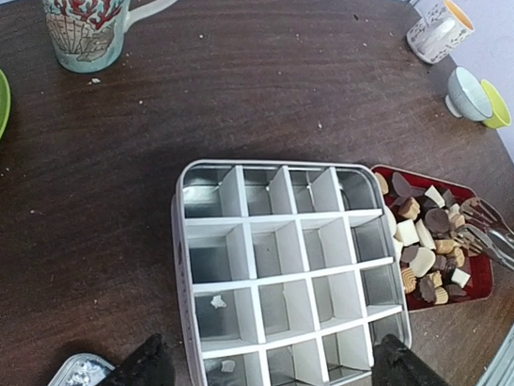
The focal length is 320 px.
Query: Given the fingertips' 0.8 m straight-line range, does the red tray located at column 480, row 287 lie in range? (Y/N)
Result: Y
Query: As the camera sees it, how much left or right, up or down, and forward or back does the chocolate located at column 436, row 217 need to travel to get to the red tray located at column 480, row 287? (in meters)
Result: 0.11 m right / 0.11 m down / 0.03 m forward
